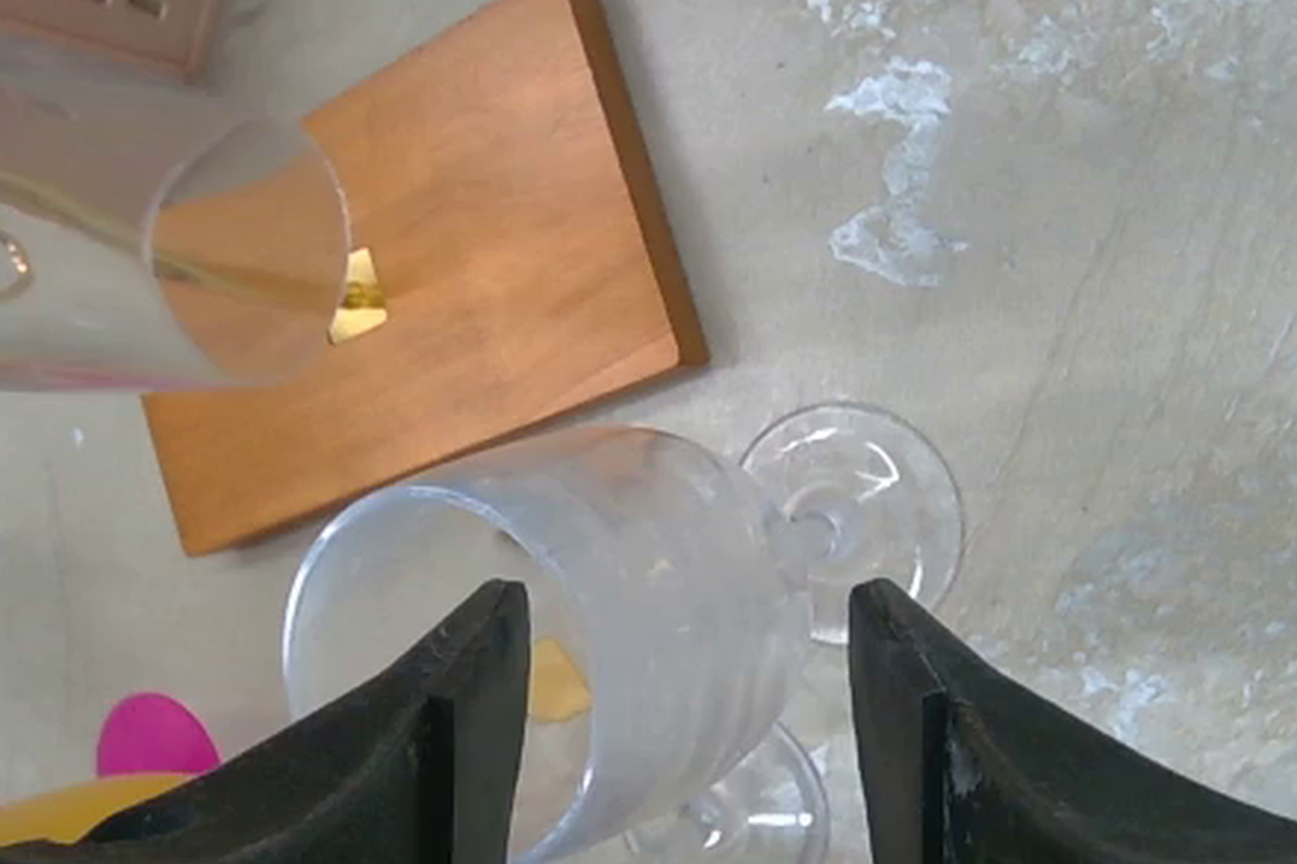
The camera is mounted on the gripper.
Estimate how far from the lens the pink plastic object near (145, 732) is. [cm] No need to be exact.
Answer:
46
